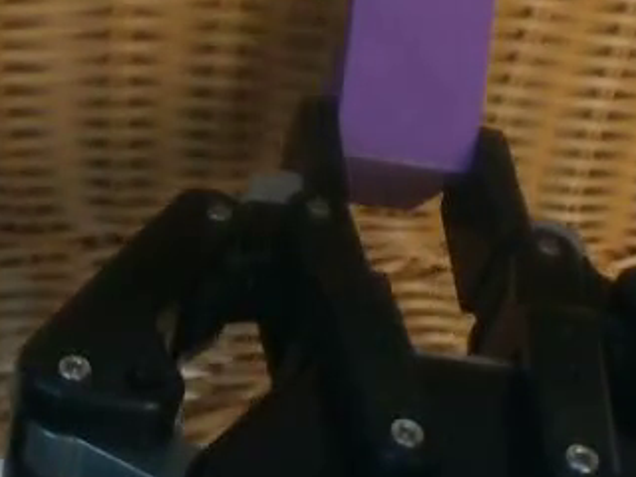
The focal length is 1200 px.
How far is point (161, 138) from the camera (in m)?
0.288
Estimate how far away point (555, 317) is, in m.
0.163
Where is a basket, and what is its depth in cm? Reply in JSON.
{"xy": [80, 74], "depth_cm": 27.6}
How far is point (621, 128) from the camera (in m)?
0.304
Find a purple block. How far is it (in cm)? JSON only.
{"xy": [416, 78], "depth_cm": 21.9}
